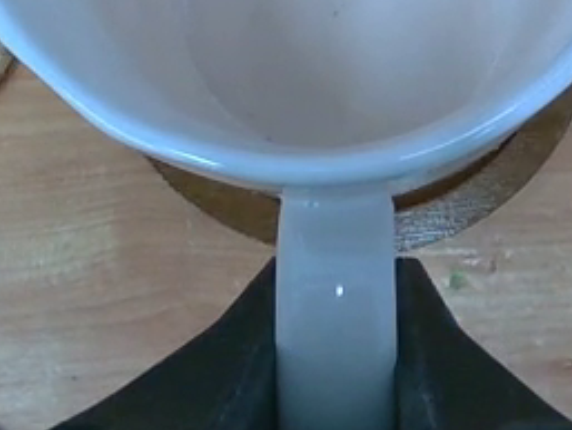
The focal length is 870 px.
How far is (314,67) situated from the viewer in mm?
152

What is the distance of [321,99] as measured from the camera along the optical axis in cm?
15.2

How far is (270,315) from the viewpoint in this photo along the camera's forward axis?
11.4 cm

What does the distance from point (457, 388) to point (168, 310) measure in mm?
116

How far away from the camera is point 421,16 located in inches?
6.01

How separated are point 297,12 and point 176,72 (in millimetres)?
25

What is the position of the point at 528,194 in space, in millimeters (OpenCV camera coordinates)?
(55, -5, 192)

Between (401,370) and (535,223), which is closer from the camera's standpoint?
(401,370)

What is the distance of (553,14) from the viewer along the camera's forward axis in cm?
12.3

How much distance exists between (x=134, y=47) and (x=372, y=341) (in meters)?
0.061

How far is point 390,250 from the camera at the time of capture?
106 millimetres

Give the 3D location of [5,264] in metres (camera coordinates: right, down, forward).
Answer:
(-0.061, 0.010, 0.198)

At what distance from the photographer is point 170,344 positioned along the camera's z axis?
195 millimetres

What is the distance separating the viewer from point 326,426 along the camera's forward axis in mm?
103

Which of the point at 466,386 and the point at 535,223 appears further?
the point at 535,223

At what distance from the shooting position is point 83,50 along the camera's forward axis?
11.0 centimetres

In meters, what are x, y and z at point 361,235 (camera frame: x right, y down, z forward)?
(0.009, 0.002, 0.106)

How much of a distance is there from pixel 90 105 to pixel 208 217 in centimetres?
10.1

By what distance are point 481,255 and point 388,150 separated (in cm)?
10.5

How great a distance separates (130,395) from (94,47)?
0.048 metres
